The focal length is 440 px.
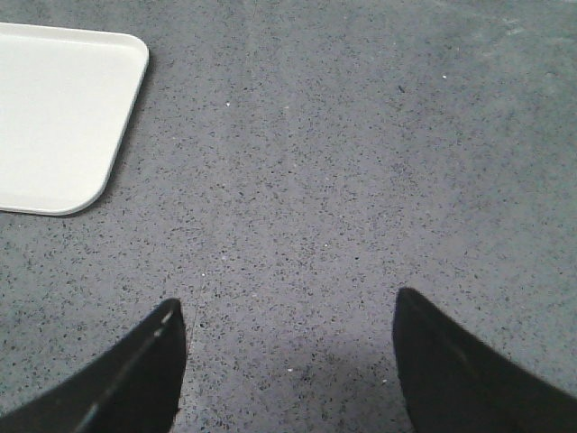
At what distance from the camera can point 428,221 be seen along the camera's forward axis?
38.3cm

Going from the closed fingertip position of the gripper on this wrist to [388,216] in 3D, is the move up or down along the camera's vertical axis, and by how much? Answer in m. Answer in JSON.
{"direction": "up", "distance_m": 0.023}

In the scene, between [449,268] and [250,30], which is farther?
[250,30]

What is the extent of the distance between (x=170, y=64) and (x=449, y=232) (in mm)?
325

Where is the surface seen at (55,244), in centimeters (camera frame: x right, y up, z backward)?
(-18.2, -3.1, -35.4)

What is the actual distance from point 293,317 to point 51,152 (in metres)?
0.26

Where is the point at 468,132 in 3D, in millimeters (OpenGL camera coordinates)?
(180, 73, -441)

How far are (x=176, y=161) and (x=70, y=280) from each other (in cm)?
13.3

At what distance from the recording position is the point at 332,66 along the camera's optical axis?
0.48 m

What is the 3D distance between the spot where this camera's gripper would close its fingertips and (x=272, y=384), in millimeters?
211

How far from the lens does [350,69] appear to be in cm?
48.2

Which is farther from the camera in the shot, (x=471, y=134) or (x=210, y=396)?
(x=471, y=134)

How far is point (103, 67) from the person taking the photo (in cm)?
46.0

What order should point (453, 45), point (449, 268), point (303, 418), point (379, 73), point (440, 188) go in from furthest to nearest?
point (453, 45)
point (379, 73)
point (440, 188)
point (449, 268)
point (303, 418)

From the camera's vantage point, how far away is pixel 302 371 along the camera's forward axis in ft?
1.02

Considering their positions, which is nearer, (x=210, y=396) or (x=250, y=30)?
(x=210, y=396)

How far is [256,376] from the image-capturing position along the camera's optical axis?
0.31m

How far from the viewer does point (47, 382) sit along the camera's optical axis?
30.0cm

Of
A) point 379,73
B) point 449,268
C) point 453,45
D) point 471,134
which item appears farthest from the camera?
point 453,45

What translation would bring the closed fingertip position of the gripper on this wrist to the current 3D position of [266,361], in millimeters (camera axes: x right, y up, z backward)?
(-17, -78, -198)

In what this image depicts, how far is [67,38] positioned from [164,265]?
0.29 m

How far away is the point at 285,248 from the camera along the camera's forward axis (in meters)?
0.36

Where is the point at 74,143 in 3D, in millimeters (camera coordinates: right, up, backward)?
(-192, 56, -406)

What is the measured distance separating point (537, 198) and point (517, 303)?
0.359 ft

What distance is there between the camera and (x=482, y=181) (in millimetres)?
409

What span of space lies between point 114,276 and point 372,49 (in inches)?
14.23

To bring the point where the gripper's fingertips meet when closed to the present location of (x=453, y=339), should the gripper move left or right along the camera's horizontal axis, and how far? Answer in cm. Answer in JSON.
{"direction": "right", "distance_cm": 3.0}
